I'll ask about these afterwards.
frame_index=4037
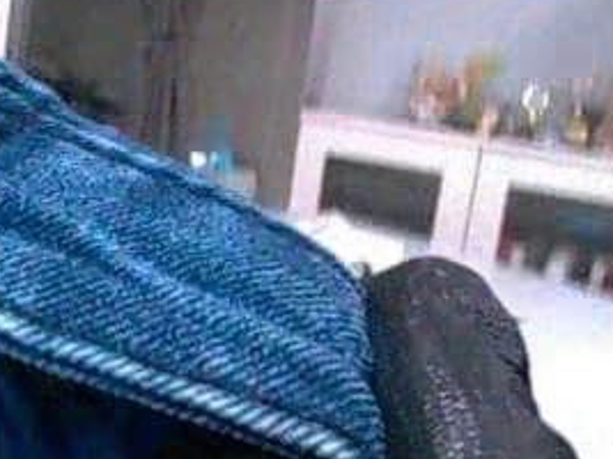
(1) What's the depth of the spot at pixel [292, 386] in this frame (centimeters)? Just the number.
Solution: 7
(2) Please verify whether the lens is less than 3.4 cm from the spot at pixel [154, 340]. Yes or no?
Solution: No.
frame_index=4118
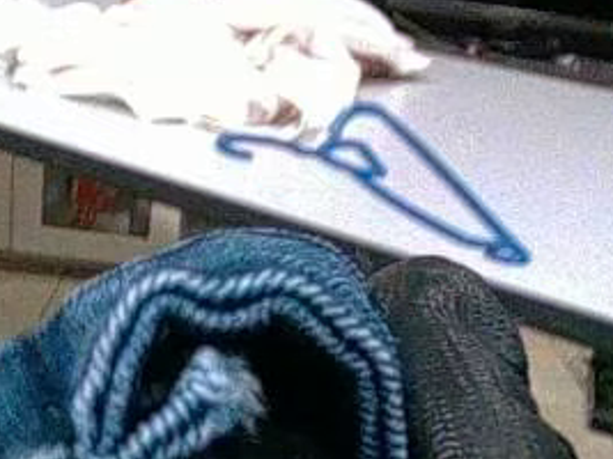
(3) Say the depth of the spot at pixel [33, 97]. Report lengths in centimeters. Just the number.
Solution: 66
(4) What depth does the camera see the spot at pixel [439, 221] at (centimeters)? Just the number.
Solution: 53
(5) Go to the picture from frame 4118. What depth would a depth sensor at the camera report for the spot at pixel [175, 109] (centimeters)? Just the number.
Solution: 65
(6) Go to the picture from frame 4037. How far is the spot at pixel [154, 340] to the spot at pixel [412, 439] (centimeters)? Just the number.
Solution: 2
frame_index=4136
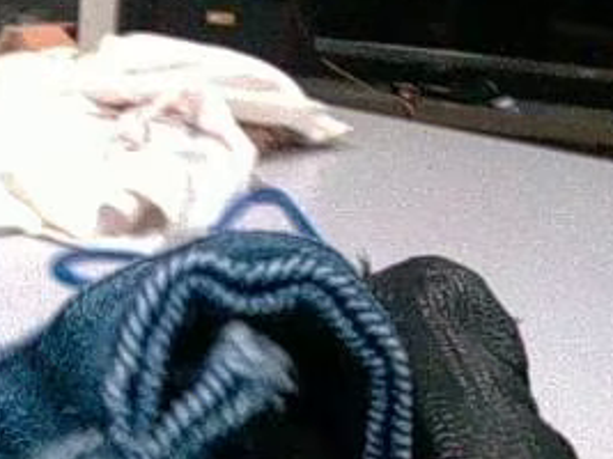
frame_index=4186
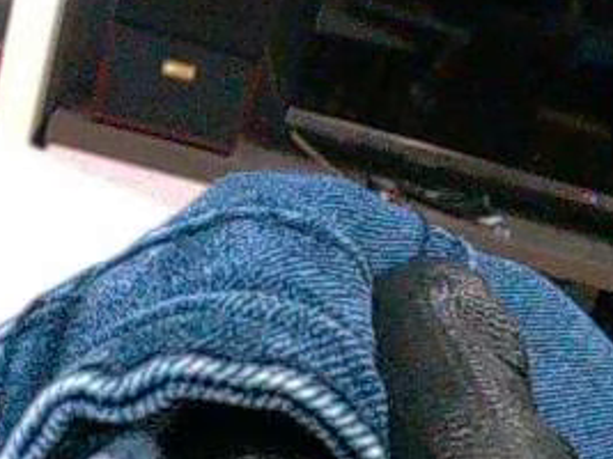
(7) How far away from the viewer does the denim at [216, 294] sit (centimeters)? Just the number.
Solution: 7
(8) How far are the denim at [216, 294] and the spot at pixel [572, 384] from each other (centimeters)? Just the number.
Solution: 6
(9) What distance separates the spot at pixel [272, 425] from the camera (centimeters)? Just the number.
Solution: 6
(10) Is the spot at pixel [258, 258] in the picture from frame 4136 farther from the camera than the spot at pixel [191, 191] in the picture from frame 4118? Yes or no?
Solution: No.
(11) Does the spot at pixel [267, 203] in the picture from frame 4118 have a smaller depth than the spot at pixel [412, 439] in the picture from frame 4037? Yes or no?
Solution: No.
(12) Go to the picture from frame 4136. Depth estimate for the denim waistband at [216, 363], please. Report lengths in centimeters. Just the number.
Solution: 6
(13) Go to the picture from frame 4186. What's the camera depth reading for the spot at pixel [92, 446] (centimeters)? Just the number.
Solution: 7
